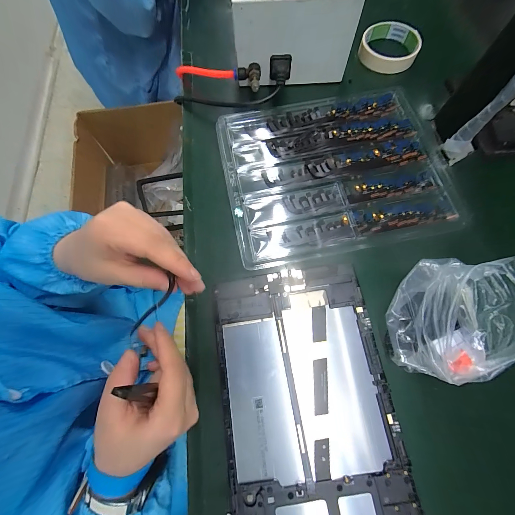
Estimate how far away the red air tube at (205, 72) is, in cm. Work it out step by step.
Edge pixels: (175, 71), (235, 73)
True size ≈ 9.0 cm
Apparent size = √((235 - 175)² + (73 - 71)²) = 60 px
Focal length ≈ 250 px
Distance from the camera = focal length × true size / apparent size = 250 × 9.0 / 60 = 37.5 cm
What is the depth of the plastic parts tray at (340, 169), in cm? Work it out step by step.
Edge pixels: (227, 196), (441, 153)
True size ≈ 28.1 cm
Apparent size = √((441 - 227)² + (196 - 153)²) = 218 px
Distance from the camera = focal length × true size / apparent size = 250 × 28.1 / 218 = 32.2 cm
